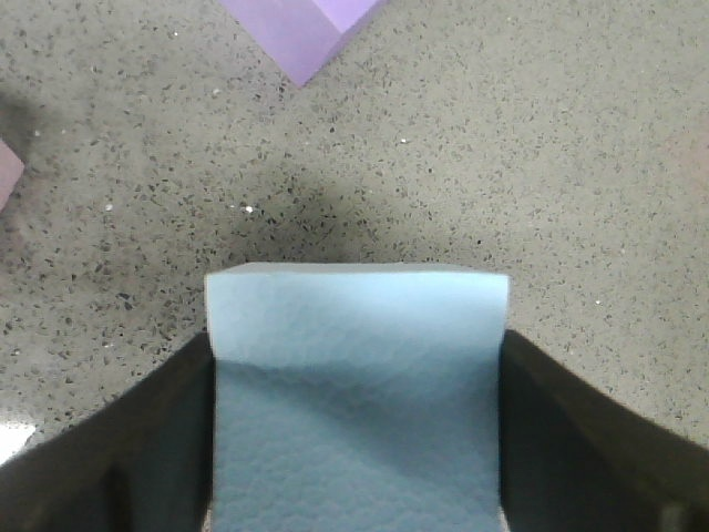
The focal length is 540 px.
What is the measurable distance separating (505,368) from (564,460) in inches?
0.93

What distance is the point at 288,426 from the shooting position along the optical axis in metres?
0.104

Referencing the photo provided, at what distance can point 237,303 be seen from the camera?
0.103m

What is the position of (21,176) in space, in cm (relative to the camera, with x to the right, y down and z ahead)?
(-12.7, -2.5, 20.9)

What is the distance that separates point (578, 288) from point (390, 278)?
236 millimetres

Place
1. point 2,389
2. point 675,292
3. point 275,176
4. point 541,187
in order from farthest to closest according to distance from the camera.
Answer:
1. point 675,292
2. point 541,187
3. point 275,176
4. point 2,389

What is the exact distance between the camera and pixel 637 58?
0.337 m

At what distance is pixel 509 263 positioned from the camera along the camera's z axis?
29.1cm

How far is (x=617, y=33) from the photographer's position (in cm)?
33.2

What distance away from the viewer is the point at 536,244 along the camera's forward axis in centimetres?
29.8

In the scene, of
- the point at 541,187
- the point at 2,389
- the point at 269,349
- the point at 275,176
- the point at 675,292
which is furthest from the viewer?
the point at 675,292

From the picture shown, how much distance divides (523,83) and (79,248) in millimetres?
238

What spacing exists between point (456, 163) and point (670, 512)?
0.234m

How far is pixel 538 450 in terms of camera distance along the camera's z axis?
0.297ft

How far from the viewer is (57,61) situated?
21.7 cm

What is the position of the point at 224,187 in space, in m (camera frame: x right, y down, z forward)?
(-0.057, -0.023, 0.237)

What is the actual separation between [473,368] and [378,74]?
0.196m

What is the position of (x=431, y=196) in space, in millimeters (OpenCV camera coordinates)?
(39, -23, 276)

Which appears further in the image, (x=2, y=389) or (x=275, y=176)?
(x=275, y=176)

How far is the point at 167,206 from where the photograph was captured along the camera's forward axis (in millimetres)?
228

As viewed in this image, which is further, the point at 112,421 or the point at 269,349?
the point at 269,349

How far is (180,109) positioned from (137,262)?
6.7 cm

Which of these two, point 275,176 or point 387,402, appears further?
point 275,176
